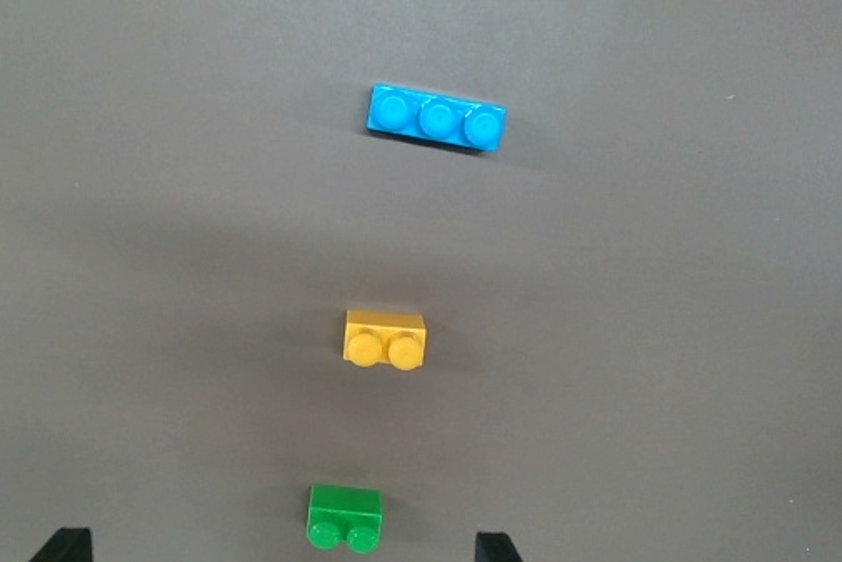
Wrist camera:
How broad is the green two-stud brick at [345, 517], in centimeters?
Around 6.5 cm across.

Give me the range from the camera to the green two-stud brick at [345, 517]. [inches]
Around 21.7 in.

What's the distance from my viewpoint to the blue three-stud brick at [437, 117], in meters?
Around 0.443 m.

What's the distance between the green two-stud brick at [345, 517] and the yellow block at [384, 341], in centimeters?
Around 16.5 cm, point to point.

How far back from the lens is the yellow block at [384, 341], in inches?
The yellow block at [384, 341] sits about 19.6 in away.

